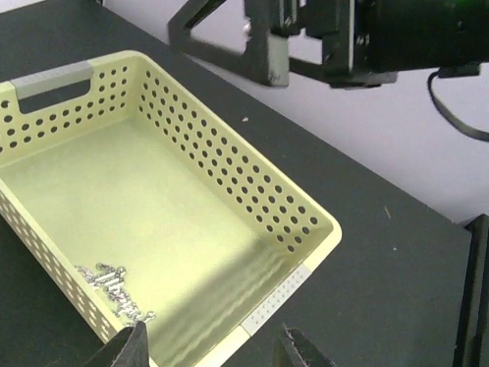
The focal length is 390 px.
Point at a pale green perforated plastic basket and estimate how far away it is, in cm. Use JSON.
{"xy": [126, 175], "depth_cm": 41.6}
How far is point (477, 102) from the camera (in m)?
0.47
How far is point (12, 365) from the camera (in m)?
0.28
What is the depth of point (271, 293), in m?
0.28
